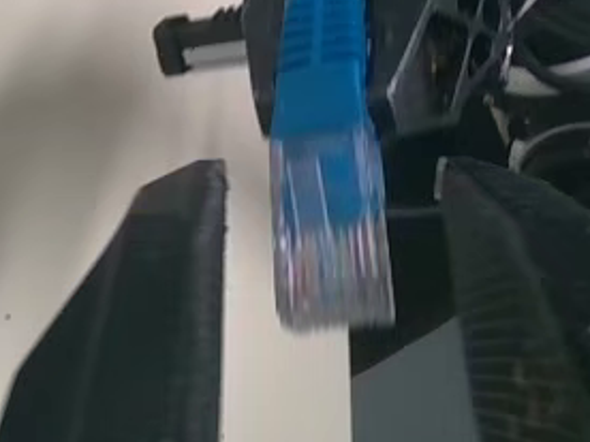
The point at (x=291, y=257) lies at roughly 9 cm from the camera.
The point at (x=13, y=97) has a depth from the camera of 30 cm.
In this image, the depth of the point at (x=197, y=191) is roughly 9 cm.
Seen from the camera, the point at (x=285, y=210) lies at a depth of 9 cm.
